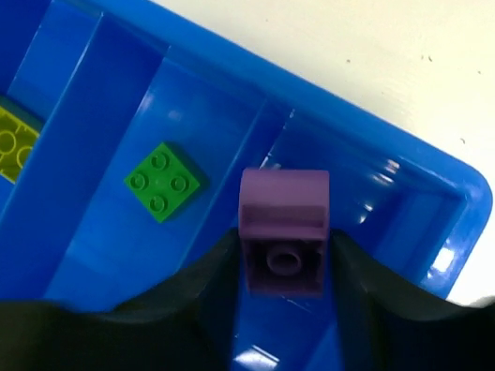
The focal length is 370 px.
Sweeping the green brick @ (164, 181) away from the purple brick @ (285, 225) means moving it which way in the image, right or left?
left
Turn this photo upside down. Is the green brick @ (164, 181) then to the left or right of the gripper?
right
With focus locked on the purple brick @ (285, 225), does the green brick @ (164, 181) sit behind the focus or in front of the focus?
behind the focus
